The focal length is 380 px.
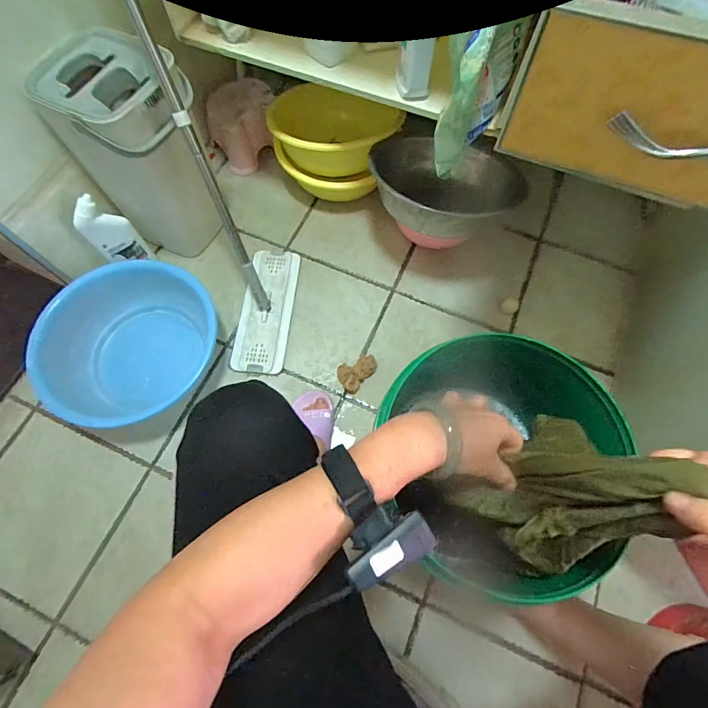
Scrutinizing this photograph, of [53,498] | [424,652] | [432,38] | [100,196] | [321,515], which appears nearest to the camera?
[321,515]

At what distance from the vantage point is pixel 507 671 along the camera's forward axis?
66.2cm

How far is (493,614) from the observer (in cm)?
70.0

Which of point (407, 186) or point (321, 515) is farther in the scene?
point (407, 186)

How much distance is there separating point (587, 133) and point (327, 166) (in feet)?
2.359

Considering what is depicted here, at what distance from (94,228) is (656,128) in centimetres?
93.6

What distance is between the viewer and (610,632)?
0.531 meters

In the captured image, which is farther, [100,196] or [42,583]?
[100,196]

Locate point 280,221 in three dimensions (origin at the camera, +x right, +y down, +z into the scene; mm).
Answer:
(-200, -362, 1031)

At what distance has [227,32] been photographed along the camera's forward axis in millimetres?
708

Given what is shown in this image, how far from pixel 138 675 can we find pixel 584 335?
3.334 ft

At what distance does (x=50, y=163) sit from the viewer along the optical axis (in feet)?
2.457

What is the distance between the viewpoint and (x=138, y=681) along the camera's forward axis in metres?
0.190

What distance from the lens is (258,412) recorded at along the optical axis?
0.389 metres

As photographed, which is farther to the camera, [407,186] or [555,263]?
[555,263]

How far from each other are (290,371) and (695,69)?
0.756 m

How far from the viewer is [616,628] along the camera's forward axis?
0.531m

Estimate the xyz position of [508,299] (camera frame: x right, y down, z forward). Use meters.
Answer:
(0.389, -0.138, 0.951)

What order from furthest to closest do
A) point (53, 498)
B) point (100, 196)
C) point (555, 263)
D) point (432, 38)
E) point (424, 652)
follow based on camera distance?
point (555, 263)
point (100, 196)
point (53, 498)
point (424, 652)
point (432, 38)

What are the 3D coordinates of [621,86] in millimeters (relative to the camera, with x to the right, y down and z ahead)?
(251, -251, 355)

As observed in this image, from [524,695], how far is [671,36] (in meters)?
0.904

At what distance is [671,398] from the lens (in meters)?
0.651

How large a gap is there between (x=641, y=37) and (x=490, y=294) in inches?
25.68
